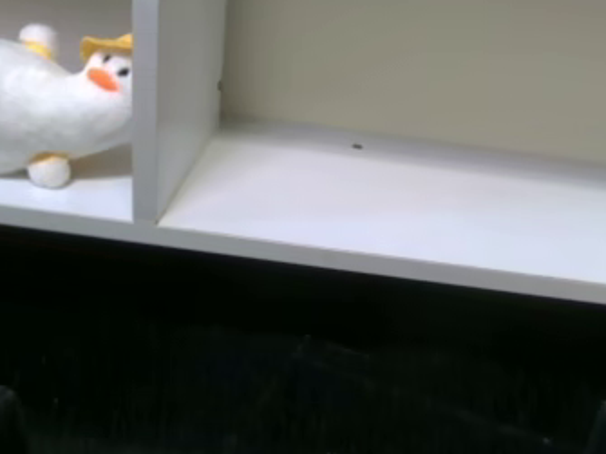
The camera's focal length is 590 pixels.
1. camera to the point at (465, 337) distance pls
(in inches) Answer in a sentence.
From the viewpoint of this photo, the point at (465, 337) is 15.1 inches away.
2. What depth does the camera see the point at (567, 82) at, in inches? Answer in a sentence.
In this image, the depth of the point at (567, 82) is roughly 17.8 inches.
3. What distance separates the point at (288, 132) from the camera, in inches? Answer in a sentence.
The camera is separated from the point at (288, 132) by 18.1 inches.
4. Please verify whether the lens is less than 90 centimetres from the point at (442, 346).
yes
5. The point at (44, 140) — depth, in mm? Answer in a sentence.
The estimated depth of the point at (44, 140) from the camera is 321 millimetres.
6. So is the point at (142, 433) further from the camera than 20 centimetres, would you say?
yes
